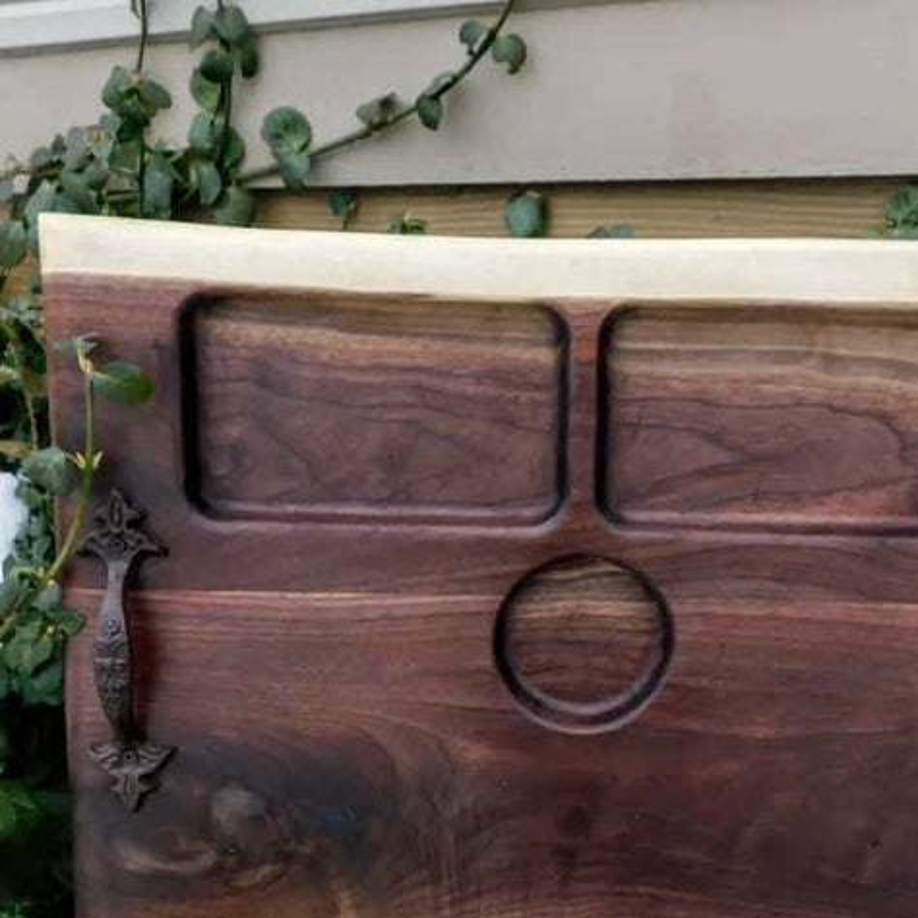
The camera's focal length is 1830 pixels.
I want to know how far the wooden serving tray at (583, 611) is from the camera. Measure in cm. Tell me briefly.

Its depth is about 90.3 centimetres.

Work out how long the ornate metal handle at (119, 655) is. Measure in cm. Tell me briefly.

15.5 centimetres or so.

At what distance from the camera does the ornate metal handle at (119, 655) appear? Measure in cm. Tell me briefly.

The depth is 88.2 centimetres.

